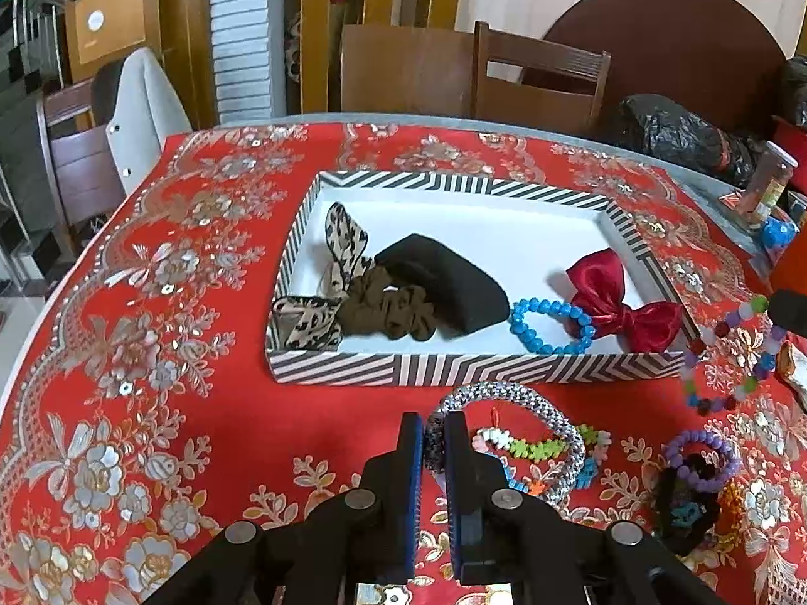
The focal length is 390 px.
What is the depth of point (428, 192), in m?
0.39
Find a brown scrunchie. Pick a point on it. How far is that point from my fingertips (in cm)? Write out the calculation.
Where the fingertips would meet: pixel (435, 425), depth ~ 13.1 cm
Brown scrunchie: pixel (398, 312), depth ~ 26.1 cm
Forward = object depth - fingertip depth = 26.1 - 13.1 = 13.0 cm
Right of the fingertips ~ -2.5 cm
Down from the fingertips ~ -4.3 cm
Total distance = sqrt(forward**2 + right**2 + down**2) = sqrt(13.0**2 + (-2.5)**2 + (-4.3)**2) = 13.9 cm
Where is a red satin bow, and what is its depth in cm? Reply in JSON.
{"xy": [649, 329], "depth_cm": 29.1}
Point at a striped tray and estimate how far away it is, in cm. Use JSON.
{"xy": [366, 359], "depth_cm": 22.1}
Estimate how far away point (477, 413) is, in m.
0.24
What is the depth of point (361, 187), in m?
0.37
